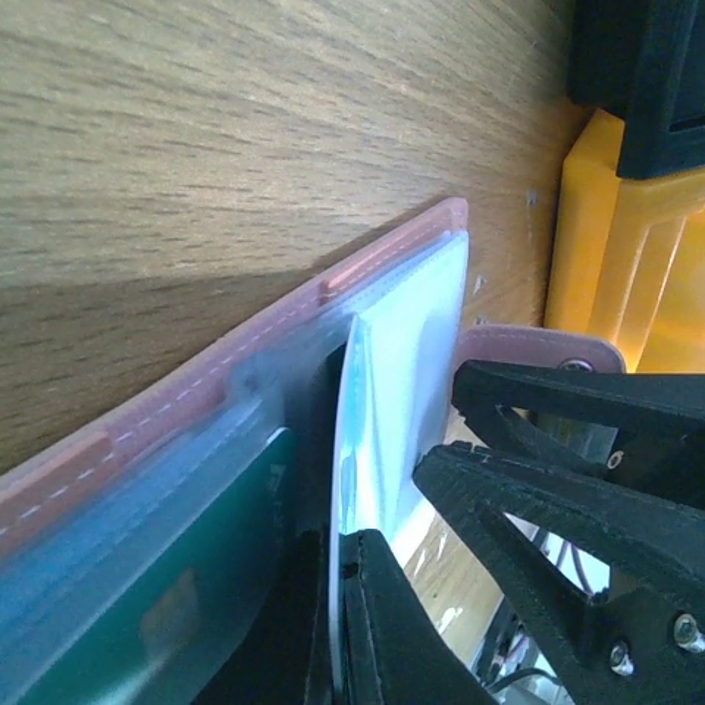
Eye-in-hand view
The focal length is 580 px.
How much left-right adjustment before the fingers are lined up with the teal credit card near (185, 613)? Left by 2.1 centimeters
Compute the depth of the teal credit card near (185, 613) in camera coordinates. 7.5 centimeters
